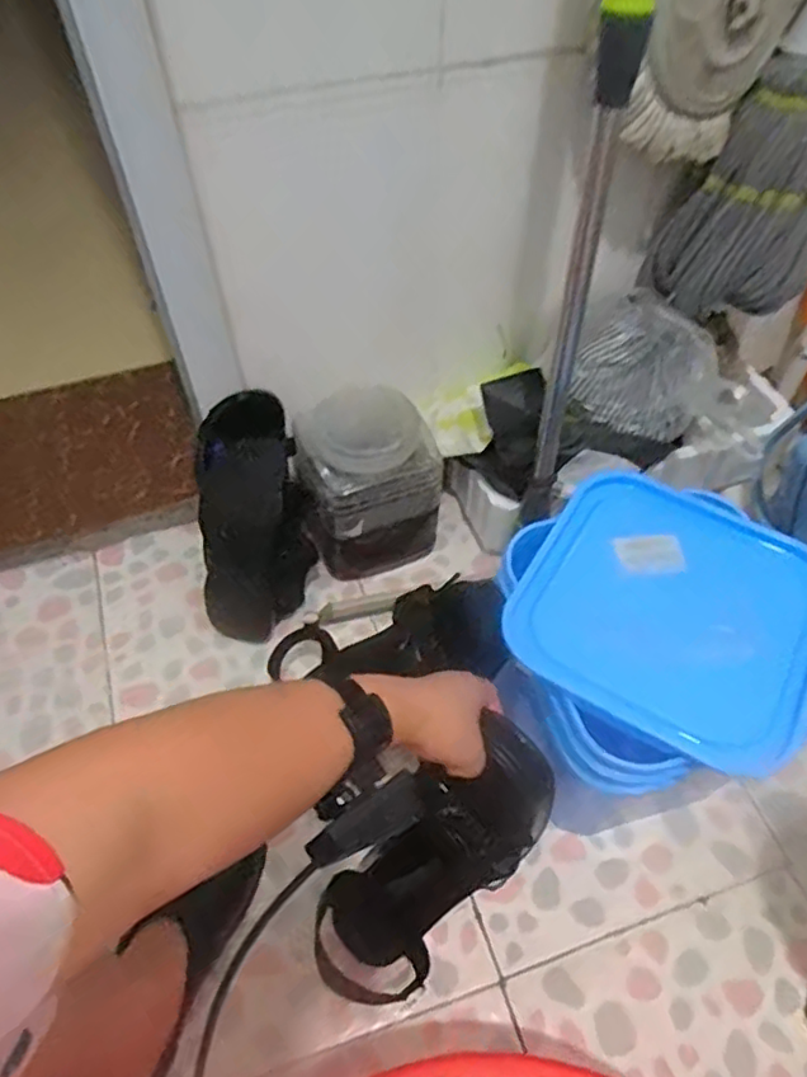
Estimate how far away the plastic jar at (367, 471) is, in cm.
87.0
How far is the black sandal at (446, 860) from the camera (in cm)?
56.9
